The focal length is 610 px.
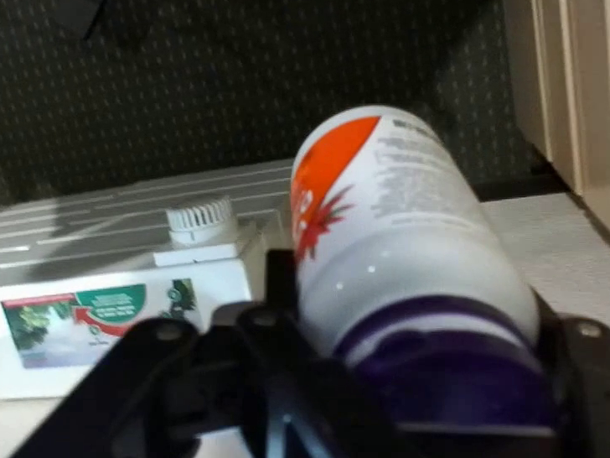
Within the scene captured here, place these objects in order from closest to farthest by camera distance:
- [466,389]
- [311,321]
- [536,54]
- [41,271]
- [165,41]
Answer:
[466,389], [311,321], [41,271], [536,54], [165,41]

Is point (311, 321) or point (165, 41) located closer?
point (311, 321)

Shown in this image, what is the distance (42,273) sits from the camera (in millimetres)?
606

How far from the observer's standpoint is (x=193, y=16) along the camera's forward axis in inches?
42.71

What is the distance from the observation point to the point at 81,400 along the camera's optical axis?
0.314ft

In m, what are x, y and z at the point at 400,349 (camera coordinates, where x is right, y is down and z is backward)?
(0.017, 0.022, -0.113)

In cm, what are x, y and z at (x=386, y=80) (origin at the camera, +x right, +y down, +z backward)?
(14.0, -25.6, -105.8)

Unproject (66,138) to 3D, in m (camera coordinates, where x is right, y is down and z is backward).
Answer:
(-0.482, -0.182, -1.226)

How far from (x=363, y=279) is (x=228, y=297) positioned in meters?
0.427

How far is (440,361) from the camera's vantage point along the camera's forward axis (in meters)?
0.110

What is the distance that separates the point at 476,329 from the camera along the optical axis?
115 mm

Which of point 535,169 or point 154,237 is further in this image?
point 535,169

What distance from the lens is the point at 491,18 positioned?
989 millimetres

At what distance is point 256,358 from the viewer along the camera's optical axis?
0.111m

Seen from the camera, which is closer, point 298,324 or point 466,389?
point 466,389

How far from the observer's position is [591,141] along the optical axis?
49.8cm

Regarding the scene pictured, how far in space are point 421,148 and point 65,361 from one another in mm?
530

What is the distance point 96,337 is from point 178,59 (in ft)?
2.234

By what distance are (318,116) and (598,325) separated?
39.32 inches

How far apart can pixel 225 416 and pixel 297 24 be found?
101.3 cm

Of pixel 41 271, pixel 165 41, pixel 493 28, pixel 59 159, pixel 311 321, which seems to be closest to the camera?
pixel 311 321

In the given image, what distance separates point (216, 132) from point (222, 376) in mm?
1071

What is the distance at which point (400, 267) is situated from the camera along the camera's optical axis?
125mm
